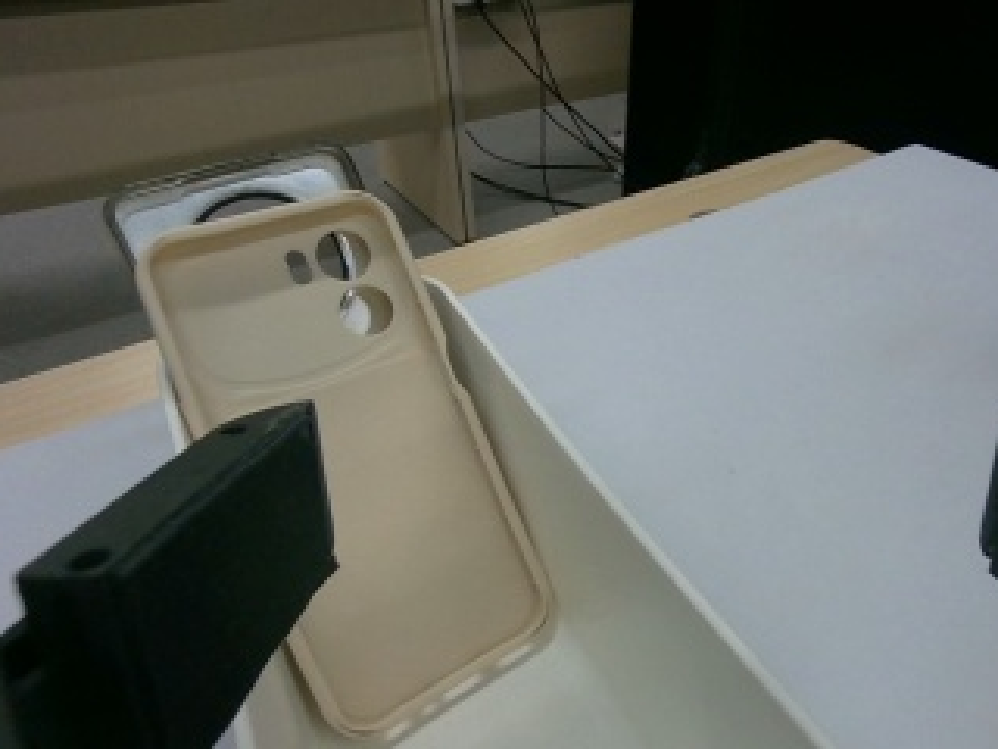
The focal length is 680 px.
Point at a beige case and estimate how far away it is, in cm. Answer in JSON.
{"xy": [288, 304], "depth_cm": 22.5}
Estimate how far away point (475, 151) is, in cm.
224.7
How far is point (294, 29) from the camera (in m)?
1.371
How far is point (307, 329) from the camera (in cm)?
22.7
